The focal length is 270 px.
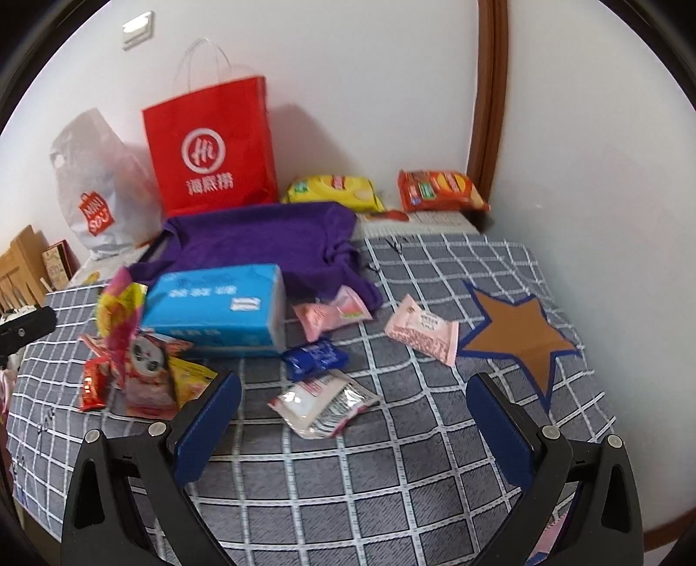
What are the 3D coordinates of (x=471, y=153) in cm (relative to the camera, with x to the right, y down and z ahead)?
(29.1, -35.1, 54.5)

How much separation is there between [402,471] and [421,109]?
640 millimetres

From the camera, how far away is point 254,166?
399 millimetres

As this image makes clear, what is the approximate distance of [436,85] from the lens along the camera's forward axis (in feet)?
1.43

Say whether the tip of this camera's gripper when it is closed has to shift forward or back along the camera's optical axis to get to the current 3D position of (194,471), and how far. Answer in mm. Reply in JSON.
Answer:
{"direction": "back", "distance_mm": 69}

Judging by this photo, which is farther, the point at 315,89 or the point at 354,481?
the point at 315,89

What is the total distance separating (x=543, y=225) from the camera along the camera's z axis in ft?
1.35

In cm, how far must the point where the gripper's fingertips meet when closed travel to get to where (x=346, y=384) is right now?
9.7

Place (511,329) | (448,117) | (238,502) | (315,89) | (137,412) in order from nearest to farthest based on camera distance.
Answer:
(238,502)
(137,412)
(511,329)
(315,89)
(448,117)

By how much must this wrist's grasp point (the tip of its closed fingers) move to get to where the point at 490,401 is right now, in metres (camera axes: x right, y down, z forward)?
(0.048, 0.001, -0.047)

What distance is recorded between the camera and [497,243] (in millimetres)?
422

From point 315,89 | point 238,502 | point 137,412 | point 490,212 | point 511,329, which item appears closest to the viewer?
point 238,502

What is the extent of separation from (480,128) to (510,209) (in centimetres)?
20.6

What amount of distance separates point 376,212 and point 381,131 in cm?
19.8

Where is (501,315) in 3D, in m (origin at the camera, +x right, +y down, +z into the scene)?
(0.183, 0.024, 0.295)

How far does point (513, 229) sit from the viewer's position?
504mm

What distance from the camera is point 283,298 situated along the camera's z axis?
0.975 feet

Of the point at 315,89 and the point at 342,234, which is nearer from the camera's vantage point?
the point at 342,234

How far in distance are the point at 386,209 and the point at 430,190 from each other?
10.0 centimetres

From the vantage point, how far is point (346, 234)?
1.197 feet

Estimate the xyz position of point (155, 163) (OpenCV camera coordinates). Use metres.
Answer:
(-0.366, -0.246, 0.349)

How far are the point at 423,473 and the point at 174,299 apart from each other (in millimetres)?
277

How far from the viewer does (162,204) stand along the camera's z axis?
0.43 meters

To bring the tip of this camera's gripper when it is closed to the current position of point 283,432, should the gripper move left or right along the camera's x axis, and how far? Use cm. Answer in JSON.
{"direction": "left", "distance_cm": 5.8}

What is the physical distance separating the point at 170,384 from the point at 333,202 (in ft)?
1.22

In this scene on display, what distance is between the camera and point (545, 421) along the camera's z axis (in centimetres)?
19.2

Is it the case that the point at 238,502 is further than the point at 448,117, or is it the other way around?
the point at 448,117
